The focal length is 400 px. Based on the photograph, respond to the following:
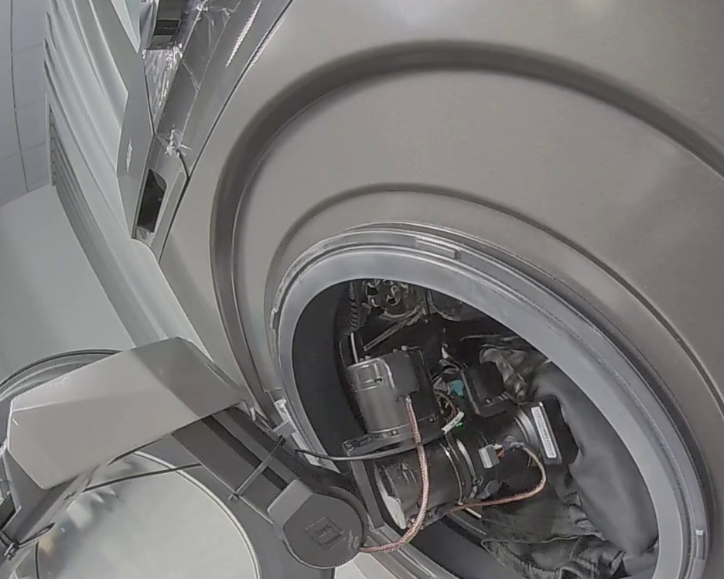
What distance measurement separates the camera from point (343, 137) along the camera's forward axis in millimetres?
173

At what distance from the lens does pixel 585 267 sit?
118 millimetres

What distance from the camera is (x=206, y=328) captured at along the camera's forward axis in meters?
0.412

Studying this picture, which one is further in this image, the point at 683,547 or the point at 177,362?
the point at 177,362

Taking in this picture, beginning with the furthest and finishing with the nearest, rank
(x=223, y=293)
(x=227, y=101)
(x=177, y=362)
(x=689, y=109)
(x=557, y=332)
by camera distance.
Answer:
(x=223, y=293), (x=177, y=362), (x=227, y=101), (x=557, y=332), (x=689, y=109)

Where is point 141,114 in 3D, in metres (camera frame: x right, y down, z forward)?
(-0.166, -0.136, 0.291)

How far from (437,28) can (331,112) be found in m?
0.063

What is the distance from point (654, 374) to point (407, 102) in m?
0.126

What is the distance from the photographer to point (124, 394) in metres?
0.228

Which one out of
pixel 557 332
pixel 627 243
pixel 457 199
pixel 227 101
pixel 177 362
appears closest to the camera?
pixel 627 243

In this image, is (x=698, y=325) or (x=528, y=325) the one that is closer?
(x=698, y=325)

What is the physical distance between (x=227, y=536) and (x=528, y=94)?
434 mm

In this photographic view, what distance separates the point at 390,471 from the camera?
0.795ft

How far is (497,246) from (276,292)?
0.163 metres

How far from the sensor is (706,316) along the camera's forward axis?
0.295 feet

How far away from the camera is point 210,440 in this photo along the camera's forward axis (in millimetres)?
232

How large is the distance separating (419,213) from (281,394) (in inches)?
10.51

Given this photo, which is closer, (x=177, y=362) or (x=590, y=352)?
(x=590, y=352)

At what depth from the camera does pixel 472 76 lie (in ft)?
0.387

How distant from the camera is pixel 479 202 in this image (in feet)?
0.459

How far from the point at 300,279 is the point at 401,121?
0.377ft

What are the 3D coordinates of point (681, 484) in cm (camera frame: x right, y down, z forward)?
(11.6, 6.6, 10.5)

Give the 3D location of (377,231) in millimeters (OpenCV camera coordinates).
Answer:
(6, -25, 176)
